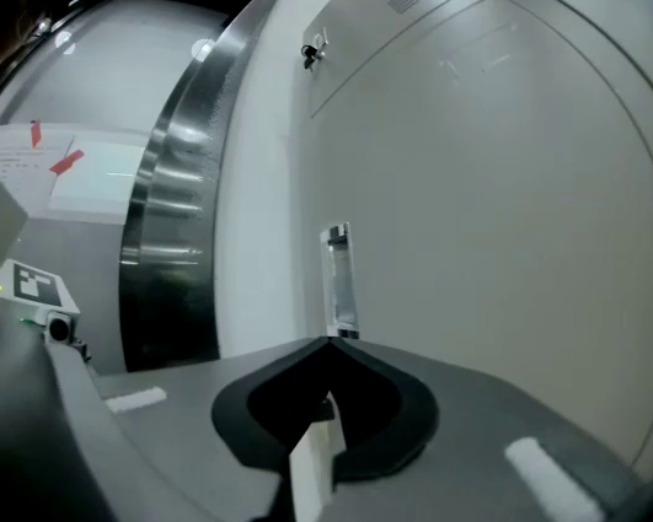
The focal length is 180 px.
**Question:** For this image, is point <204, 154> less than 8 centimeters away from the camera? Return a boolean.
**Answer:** false

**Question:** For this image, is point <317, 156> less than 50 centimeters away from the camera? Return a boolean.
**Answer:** true

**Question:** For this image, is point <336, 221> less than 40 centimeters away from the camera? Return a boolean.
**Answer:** true

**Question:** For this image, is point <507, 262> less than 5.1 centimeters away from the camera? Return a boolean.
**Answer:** false

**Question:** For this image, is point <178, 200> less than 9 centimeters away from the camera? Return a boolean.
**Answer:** false

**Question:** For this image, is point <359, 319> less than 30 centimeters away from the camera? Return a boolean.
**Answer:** true

